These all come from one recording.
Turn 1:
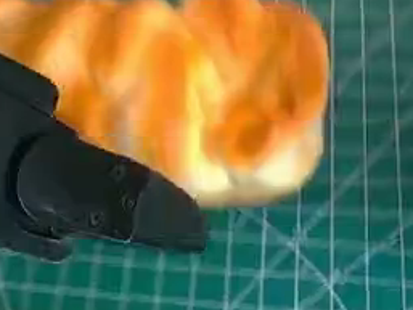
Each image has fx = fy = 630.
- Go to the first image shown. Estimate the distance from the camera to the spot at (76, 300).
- 18.7 centimeters
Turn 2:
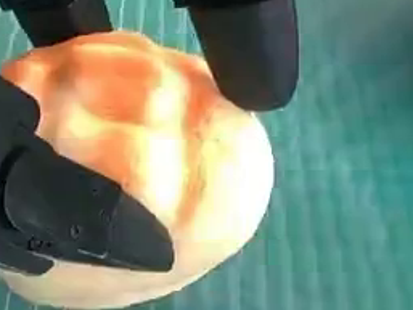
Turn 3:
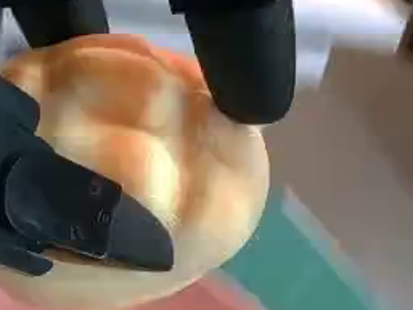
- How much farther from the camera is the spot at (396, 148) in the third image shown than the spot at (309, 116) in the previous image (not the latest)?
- 203.1 centimeters
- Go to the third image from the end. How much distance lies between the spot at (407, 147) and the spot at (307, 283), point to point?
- 5.3 centimeters
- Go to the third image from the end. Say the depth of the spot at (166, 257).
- 19.1 centimeters
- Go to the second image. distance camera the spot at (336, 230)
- 24.1 centimeters
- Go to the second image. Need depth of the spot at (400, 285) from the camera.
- 23.4 centimeters
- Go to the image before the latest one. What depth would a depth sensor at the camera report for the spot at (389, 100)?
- 28.3 centimeters
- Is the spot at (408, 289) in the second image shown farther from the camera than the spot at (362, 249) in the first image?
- yes
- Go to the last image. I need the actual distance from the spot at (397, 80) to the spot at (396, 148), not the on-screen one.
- 68.6 centimeters
